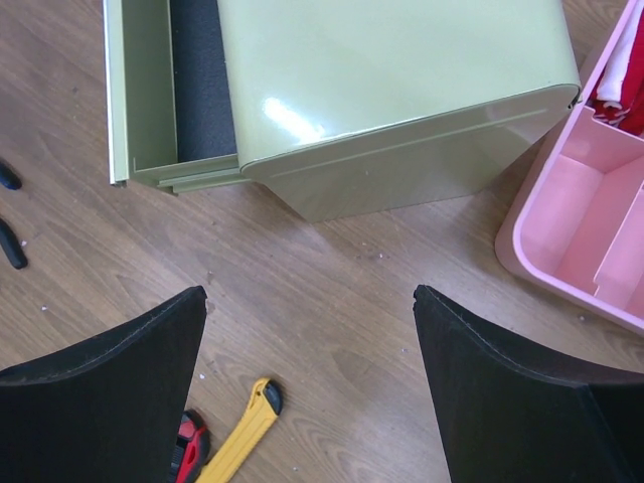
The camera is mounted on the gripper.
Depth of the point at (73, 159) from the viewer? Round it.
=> 40 cm.
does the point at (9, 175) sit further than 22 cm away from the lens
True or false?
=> True.
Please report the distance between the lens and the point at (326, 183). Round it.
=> 23 cm.
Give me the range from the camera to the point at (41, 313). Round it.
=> 39 cm.
